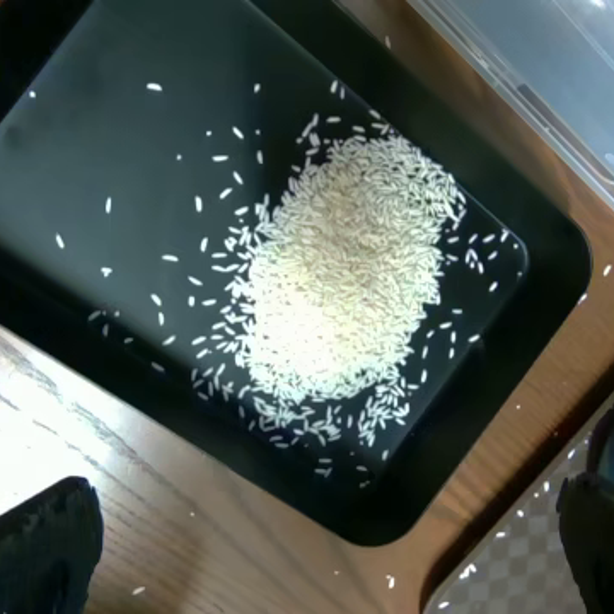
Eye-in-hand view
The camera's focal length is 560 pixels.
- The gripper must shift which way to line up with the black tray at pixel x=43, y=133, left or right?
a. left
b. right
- a
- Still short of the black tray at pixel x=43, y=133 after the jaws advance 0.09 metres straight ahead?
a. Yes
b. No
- a
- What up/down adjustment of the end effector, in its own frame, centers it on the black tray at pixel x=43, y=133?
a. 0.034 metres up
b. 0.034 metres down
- a
